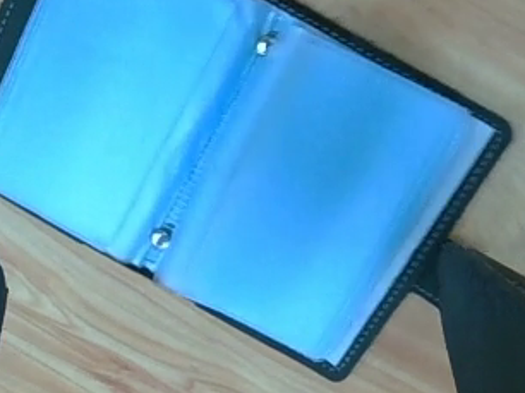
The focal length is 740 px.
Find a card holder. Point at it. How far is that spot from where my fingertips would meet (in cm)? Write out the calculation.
Where the fingertips would meet: pixel (189, 269), depth ≈ 14.9 cm
Card holder: pixel (182, 119), depth ≈ 23.0 cm
Forward = object depth − fingertip depth = 23.0 − 14.9 = 8.1 cm
Right of the fingertips ≈ -0.5 cm
Down from the fingertips ≈ -3.7 cm
Straight-line distance = √(forward² + right² + down²) = √(8.1² + (-0.5)² + (-3.7)²) = 8.9 cm
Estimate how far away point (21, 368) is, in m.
0.273
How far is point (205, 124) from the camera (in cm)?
23.0
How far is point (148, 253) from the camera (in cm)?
24.5
